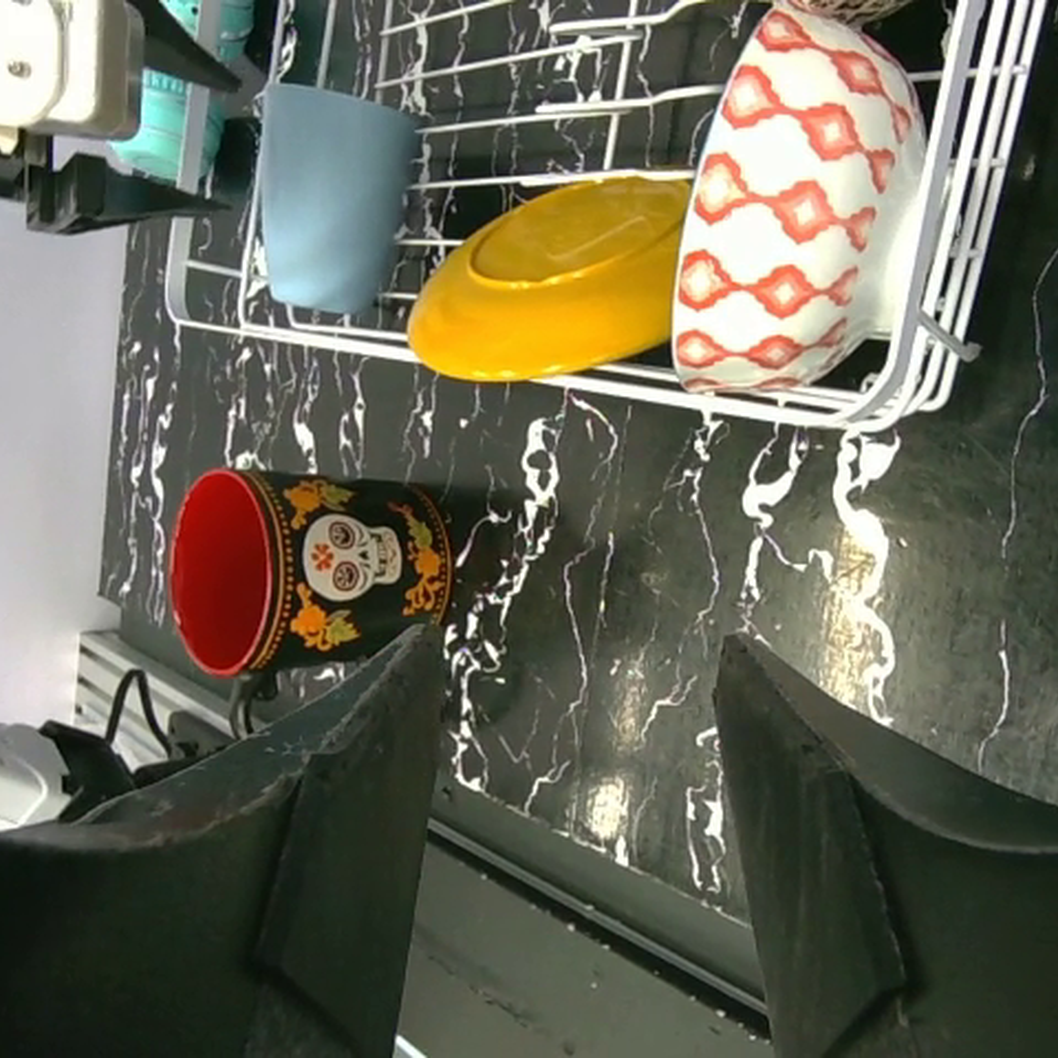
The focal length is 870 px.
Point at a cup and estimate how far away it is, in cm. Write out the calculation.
Position in the image: (336, 153)
Opposite edges: (310, 306), (345, 95)
Span in the image = sqrt((345 - 310)**2 + (306 - 95)**2) = 214 px
Physical span ~ 10.5 cm
Depth = focal length * physical span / span in the image = 870 * 10.5 / 214 = 42.7 cm
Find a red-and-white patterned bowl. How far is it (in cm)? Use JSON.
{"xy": [790, 274], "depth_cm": 22.4}
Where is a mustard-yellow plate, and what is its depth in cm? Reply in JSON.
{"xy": [560, 287], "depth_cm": 28.6}
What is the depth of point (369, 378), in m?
0.534
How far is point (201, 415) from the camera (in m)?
0.674
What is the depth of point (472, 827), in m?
0.477
